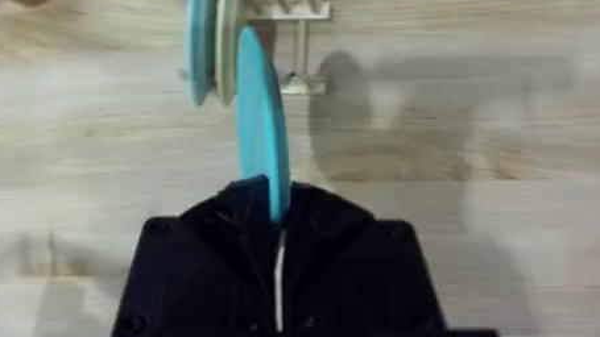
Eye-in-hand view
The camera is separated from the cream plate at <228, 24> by 13 inches.
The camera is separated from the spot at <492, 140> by 17 inches.
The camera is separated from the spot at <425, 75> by 17 inches.
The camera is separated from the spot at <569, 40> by 16 inches.
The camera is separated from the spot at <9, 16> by 19 inches.
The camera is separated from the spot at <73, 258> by 19 inches.
